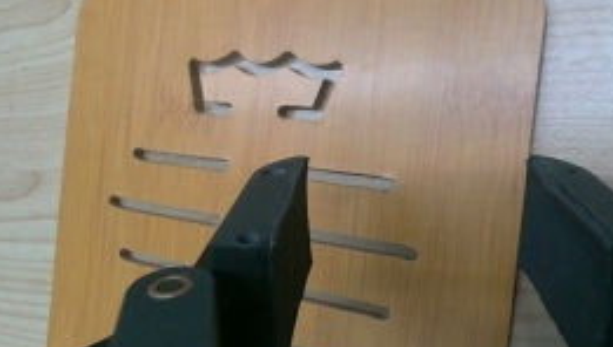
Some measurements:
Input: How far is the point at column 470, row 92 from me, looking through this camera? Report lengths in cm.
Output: 11.3 centimeters.
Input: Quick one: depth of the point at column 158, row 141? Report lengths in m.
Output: 0.158 meters.
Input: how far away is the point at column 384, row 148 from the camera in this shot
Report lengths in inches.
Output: 4.8 inches.
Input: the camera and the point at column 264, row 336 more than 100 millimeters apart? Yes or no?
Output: No.
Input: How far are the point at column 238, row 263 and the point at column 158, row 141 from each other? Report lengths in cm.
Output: 9.4 centimeters.
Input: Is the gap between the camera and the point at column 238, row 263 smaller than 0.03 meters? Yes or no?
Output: No.
